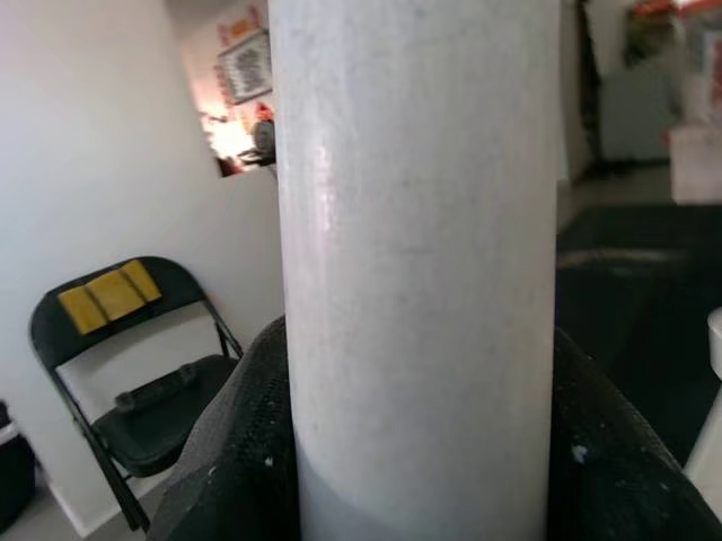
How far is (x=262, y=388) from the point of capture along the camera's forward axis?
64 mm

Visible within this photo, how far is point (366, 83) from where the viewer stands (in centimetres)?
5.2

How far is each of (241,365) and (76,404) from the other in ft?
3.963

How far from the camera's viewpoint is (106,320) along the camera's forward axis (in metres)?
1.078

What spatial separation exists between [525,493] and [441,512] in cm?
1.2

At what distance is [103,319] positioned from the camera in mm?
1077

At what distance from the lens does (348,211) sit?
0.054m

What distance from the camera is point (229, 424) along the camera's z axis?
61mm

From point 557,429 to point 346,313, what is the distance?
33 millimetres

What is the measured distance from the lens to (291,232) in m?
0.059

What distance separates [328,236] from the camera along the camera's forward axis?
55 mm

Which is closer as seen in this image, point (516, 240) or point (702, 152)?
point (516, 240)

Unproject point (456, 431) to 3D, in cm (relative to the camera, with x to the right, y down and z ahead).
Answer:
(1.1, 2.0, 5.4)

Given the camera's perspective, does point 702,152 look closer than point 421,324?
No

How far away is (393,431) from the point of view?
0.177 ft

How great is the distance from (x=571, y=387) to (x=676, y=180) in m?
1.157

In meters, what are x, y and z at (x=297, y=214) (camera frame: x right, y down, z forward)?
(-0.008, -0.007, 0.058)

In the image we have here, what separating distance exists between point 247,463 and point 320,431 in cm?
1.0

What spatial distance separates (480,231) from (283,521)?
4.5 cm

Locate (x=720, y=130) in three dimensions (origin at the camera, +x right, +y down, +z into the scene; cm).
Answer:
(73.1, -27.6, 92.4)

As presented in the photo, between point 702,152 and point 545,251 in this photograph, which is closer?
point 545,251
